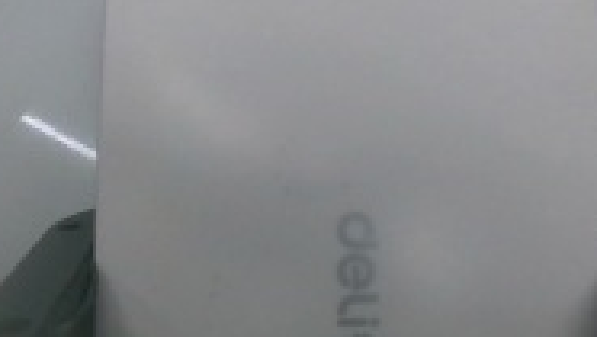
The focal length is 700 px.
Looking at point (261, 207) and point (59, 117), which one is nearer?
point (261, 207)

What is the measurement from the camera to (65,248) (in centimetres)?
8.3

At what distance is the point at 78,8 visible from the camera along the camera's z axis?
0.414ft

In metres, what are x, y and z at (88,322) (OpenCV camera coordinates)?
(-0.023, 0.017, 0.075)

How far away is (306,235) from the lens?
0.255 feet

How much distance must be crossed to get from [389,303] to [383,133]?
0.063 ft

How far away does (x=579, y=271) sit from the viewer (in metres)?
0.080

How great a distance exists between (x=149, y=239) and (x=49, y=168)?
5.2 cm

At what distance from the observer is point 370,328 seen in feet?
0.251

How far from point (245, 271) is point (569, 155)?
0.039 m

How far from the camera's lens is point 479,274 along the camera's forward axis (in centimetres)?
7.8

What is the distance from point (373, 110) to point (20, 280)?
4.4cm

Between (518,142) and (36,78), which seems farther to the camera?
(36,78)

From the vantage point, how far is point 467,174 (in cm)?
8.0

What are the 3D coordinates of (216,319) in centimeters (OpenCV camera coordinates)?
(-0.9, 1.7, 7.7)

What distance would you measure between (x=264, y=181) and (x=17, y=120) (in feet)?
0.215

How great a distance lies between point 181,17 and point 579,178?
5.0 cm

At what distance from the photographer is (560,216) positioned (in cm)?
8.0

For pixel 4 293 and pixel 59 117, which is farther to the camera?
pixel 59 117

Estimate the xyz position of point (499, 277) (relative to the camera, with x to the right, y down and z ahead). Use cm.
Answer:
(2.2, 1.2, 7.9)

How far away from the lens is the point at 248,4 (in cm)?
8.2
